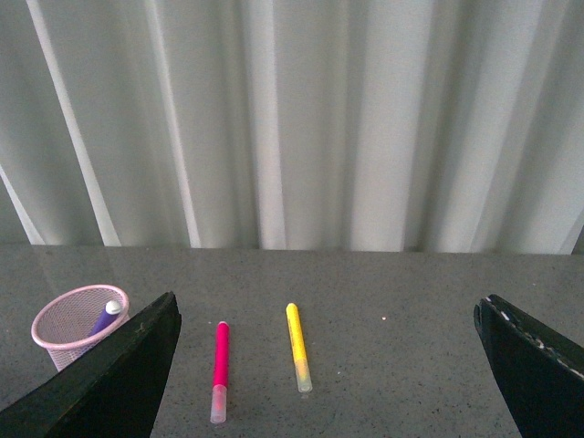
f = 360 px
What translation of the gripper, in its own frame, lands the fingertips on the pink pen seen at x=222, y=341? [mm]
97 mm left; 285 mm down; 242 mm forward
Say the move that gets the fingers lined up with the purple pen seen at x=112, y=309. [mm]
193 mm left; 193 mm down
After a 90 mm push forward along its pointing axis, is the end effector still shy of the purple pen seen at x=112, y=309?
yes
